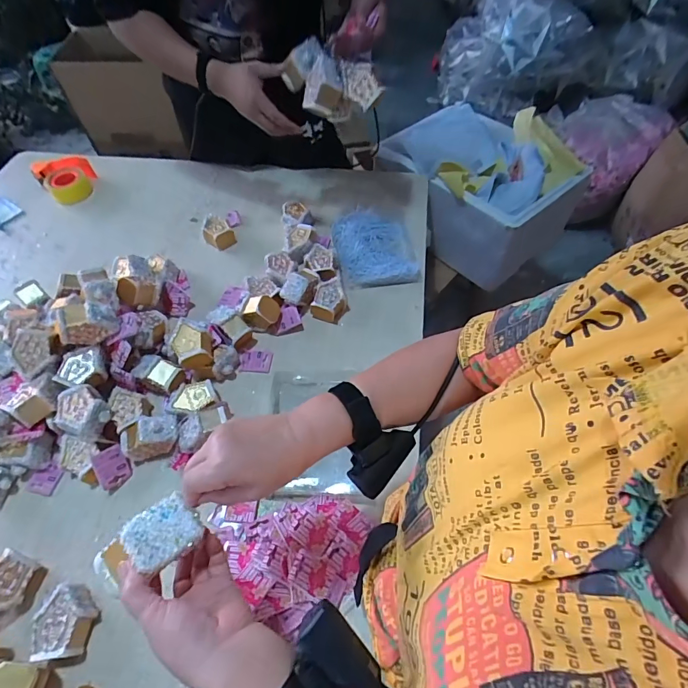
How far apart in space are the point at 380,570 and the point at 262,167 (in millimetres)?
1031

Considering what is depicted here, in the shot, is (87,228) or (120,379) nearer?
(120,379)

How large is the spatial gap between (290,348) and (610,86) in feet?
8.221

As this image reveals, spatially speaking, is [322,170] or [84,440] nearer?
[84,440]

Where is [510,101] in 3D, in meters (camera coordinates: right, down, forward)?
(0.934, -1.364, 2.302)

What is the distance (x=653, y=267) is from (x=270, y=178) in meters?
1.020

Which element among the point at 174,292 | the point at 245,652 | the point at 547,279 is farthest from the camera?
the point at 547,279

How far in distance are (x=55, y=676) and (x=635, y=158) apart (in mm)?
2384

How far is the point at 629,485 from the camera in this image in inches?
6.79

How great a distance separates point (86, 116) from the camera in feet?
4.133

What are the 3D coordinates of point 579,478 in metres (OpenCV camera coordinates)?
(0.125, 0.071, 0.218)

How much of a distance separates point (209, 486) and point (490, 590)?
21.9 centimetres

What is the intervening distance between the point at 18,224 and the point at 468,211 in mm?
1138

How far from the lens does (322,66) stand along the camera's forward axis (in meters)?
0.705

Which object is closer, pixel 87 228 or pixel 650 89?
pixel 87 228

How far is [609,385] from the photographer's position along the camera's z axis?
222 mm

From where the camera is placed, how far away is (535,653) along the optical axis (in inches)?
7.69

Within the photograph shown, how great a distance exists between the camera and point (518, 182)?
3.908 feet

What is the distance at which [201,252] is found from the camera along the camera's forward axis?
3.219 ft

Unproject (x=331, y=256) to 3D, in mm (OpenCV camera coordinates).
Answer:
(-27, -189, 885)

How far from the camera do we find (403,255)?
929mm

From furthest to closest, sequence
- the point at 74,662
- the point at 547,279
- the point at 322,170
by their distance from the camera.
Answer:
the point at 547,279 → the point at 322,170 → the point at 74,662

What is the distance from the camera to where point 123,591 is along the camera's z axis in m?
0.323
